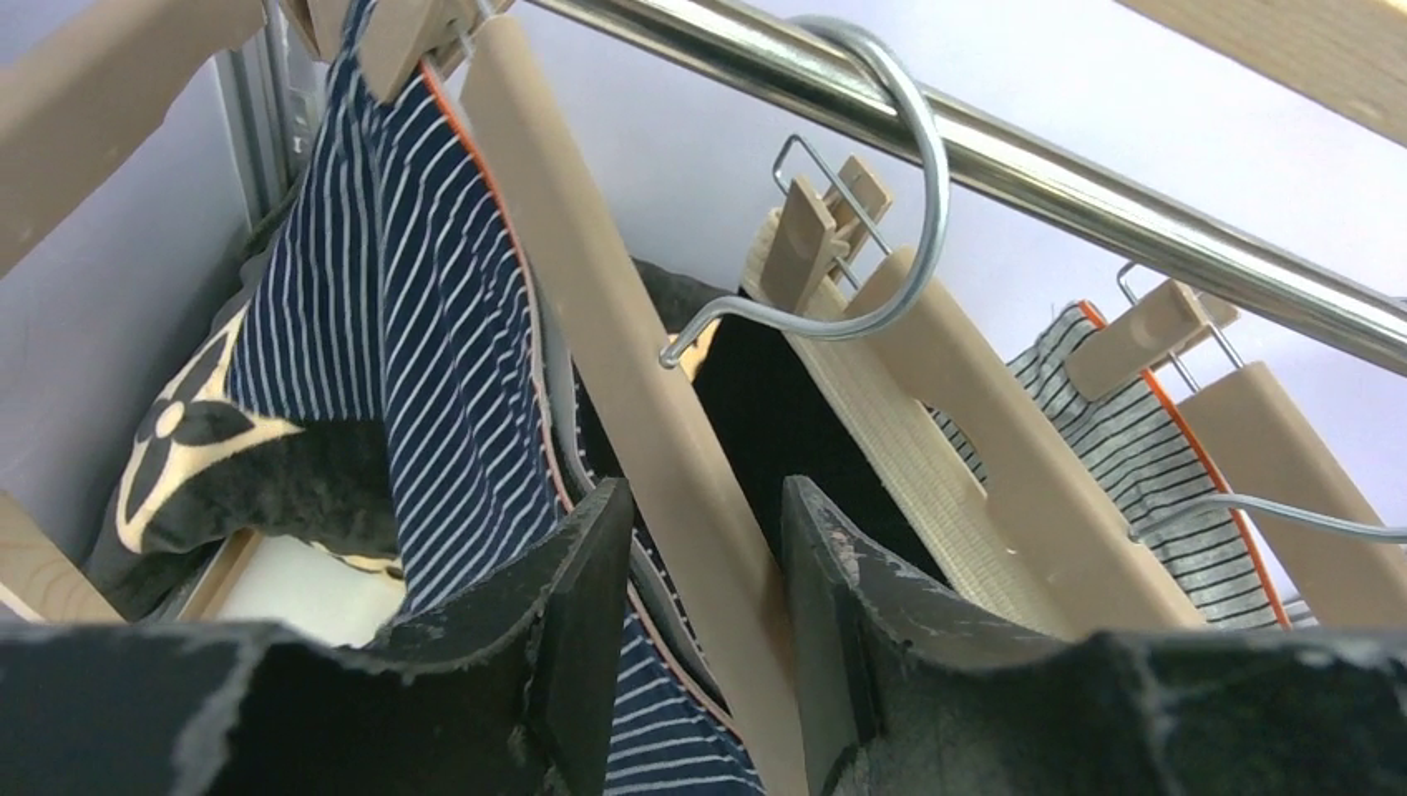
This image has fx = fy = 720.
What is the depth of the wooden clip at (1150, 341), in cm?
25.2
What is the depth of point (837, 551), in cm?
10.2
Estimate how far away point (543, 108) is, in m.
0.141
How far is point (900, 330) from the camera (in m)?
0.193
